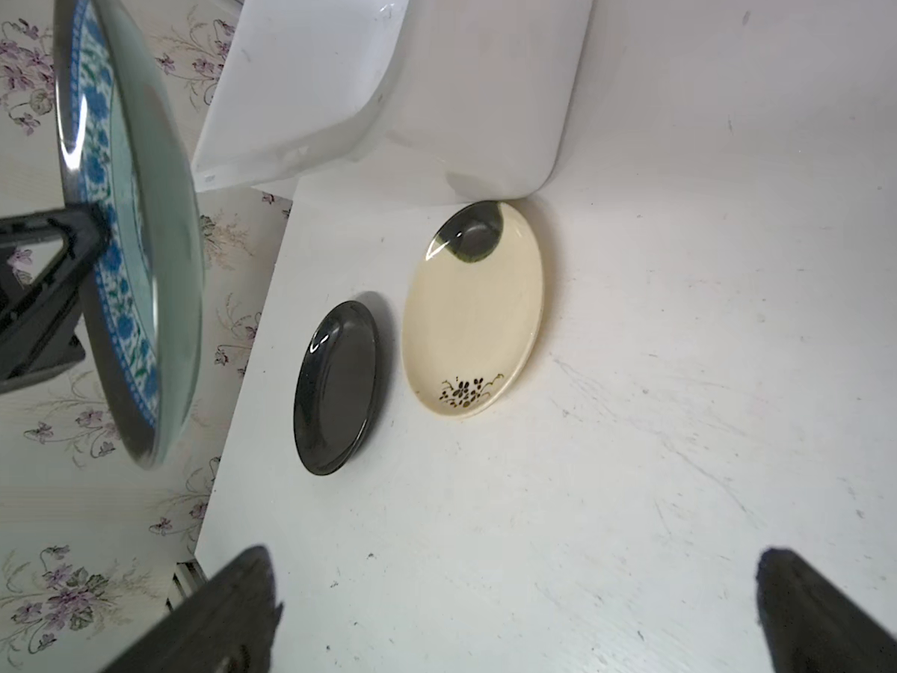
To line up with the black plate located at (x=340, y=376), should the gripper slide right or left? left
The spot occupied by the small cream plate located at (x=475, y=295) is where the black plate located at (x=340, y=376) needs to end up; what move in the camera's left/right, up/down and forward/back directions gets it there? right 13.8 cm, up 7.5 cm and back 10.3 cm
